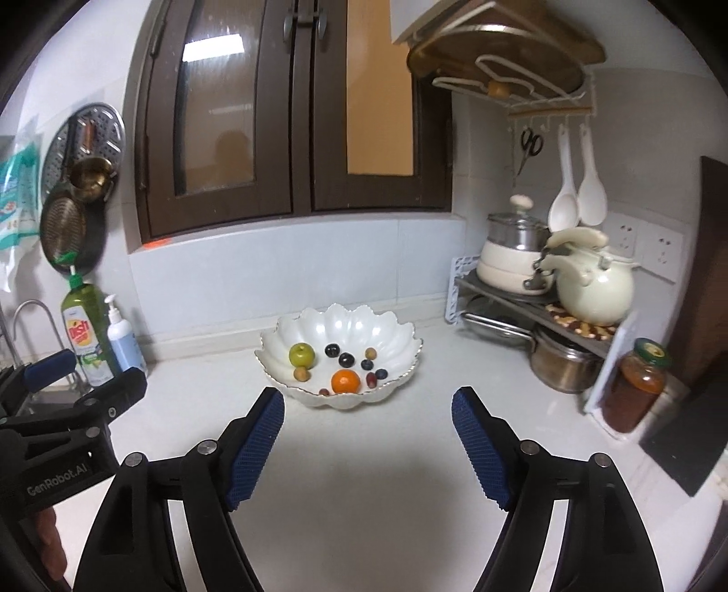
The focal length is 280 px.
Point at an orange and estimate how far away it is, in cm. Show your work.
Pixel: (345, 381)
Endpoints: (331, 381), (360, 381)
Size in the image = 360 - 331 = 29 px
Real size: about 4.5 cm
Depth = focal length * real size / size in the image = 280 * 4.5 / 29 = 43.4 cm
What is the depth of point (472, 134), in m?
0.54
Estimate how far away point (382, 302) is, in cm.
65.5
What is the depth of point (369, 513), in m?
0.26
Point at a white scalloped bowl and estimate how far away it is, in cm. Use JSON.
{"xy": [357, 329], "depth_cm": 58.4}
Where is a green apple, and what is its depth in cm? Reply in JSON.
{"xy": [301, 354], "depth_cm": 47.7}
